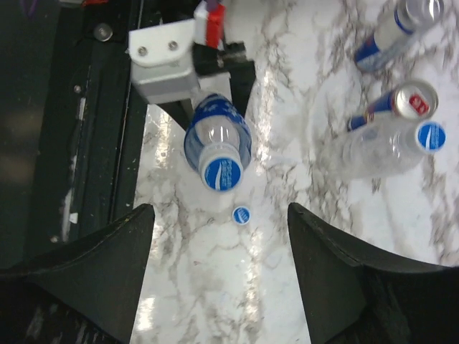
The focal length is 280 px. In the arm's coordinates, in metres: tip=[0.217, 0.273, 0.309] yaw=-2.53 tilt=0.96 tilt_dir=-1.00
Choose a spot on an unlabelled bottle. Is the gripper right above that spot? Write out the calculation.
Unlabelled bottle: at (380, 147)
Where the gripper would land: (216, 203)
Offset right in the image ≈ 0.164 m
Offset up in the image ≈ 0.057 m
Image right, in the arm's axes = (cos(yaw), sin(yaw)) = (cos(-2.53), sin(-2.53)) = (-0.819, -0.574)
Image up, in the arm's axes = (-sin(yaw), cos(yaw)) = (0.574, -0.819)
Move = offset right × image right + offset up × image up = 0.164 × (-0.819, -0.574) + 0.057 × (0.574, -0.819) = (-0.102, -0.141) m
Goal = tip + move = (0.217, 0.273) + (-0.102, -0.141) = (0.115, 0.132) m
Distance to move = √((-0.102)² + (-0.141)²) = 0.174 m
Lined up (within 0.02 m)? 0.174 ≥ 0.02, so no
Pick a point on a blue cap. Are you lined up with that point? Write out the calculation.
Blue cap: at (222, 173)
Where the gripper would land: (216, 203)
Offset right in the image ≈ 0.003 m
Offset up in the image ≈ 0.024 m
Image right, in the arm's axes = (cos(yaw), sin(yaw)) = (cos(-2.53), sin(-2.53)) = (-0.819, -0.574)
Image up, in the arm's axes = (-sin(yaw), cos(yaw)) = (0.574, -0.819)
Move = offset right × image right + offset up × image up = 0.003 × (-0.819, -0.574) + 0.024 × (0.574, -0.819) = (0.011, -0.021) m
Goal = tip + move = (0.217, 0.273) + (0.011, -0.021) = (0.228, 0.252) m
Distance to move = √(0.011² + (-0.021)²) = 0.024 m
Lined up (within 0.02 m)? 0.024 ≥ 0.02, so no
